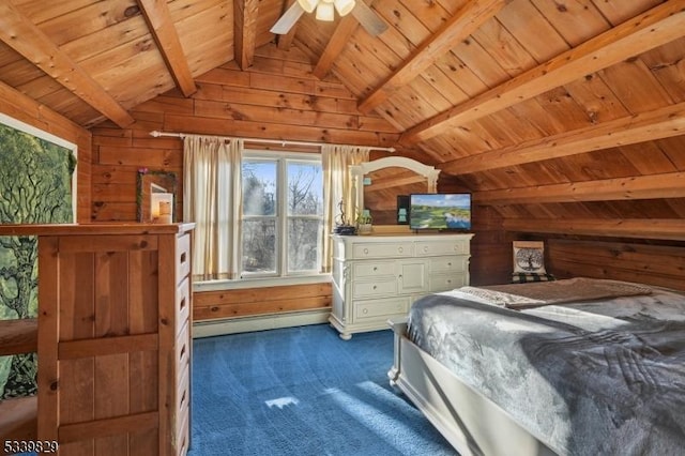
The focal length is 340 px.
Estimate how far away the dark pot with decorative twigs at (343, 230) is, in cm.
361.9
